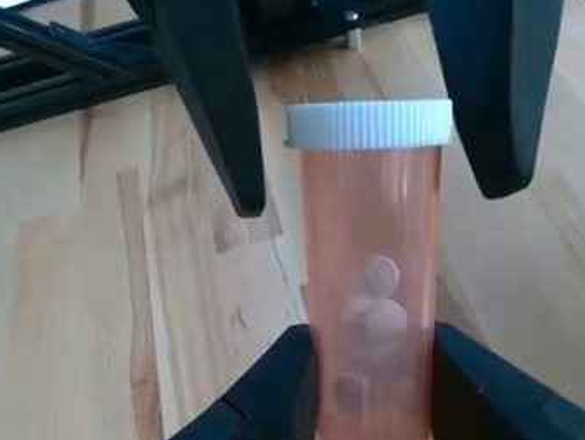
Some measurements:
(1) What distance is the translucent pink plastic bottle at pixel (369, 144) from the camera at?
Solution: 0.08 metres
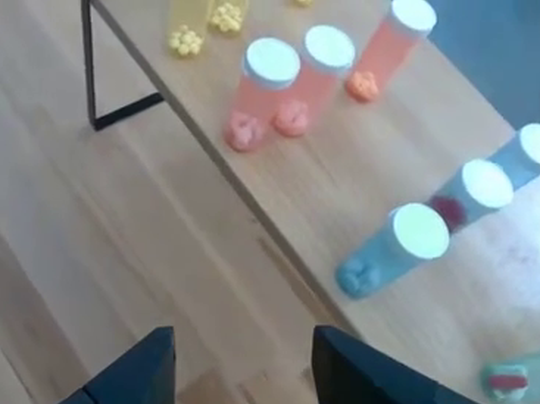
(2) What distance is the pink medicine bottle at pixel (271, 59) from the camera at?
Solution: 0.22 metres
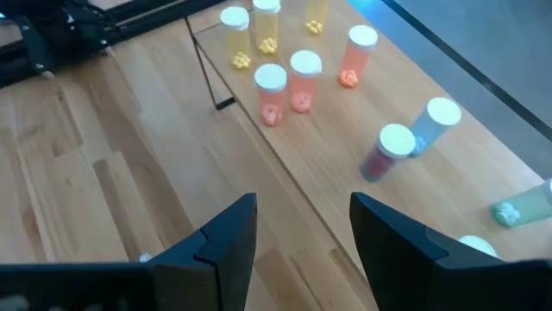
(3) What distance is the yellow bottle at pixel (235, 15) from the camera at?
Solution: 0.26 metres
